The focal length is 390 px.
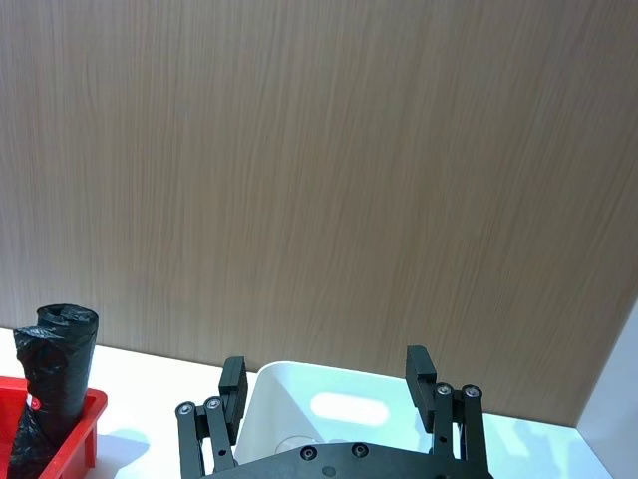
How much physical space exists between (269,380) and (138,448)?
6.44 inches

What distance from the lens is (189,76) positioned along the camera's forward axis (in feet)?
1.352

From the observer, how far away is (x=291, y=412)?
0.395 m

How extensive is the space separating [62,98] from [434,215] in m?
0.432

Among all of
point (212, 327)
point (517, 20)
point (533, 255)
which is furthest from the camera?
point (212, 327)

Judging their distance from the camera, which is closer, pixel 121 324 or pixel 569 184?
pixel 569 184

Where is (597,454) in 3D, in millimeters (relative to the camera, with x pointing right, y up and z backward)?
(335, -256, -466)

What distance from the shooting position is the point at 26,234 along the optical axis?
0.487m

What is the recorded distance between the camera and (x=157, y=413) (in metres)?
0.446

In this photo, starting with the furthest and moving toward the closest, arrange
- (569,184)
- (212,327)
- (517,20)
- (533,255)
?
(212,327), (533,255), (569,184), (517,20)

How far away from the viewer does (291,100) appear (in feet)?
1.342

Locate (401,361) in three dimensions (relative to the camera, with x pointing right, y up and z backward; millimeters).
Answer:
(108, -155, -501)

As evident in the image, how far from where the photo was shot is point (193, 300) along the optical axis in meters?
0.502

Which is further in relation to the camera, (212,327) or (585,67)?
(212,327)

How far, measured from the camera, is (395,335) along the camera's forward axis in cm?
48.9

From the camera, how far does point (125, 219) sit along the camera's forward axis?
0.472m

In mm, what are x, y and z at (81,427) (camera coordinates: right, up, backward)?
(-199, -158, -328)

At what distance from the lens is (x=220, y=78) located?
41.0cm

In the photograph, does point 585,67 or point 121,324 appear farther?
point 121,324

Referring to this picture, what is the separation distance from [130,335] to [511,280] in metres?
0.491

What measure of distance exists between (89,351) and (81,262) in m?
0.218

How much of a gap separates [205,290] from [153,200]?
128 mm

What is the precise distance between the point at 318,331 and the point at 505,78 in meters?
0.350
